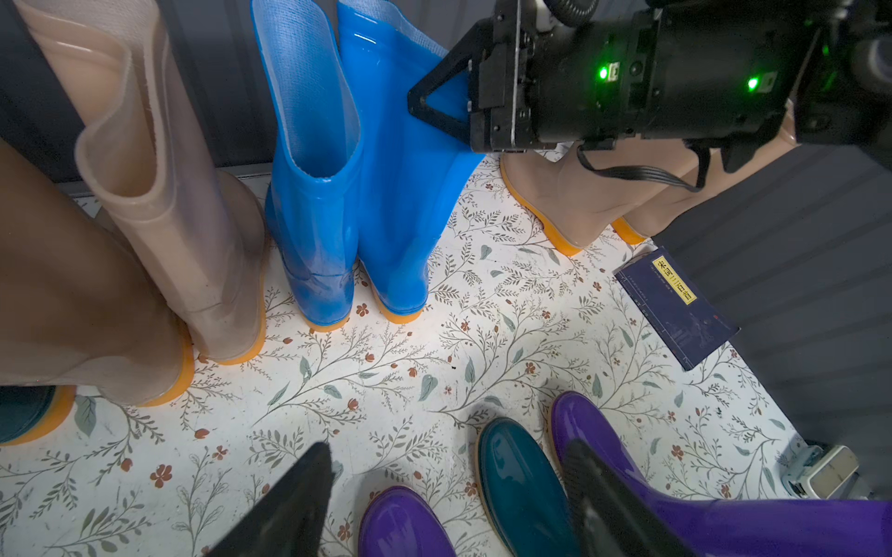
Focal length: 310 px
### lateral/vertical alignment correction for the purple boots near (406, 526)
36 mm to the left and 231 mm down

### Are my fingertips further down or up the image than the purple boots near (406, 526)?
up

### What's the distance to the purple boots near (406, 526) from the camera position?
286 mm

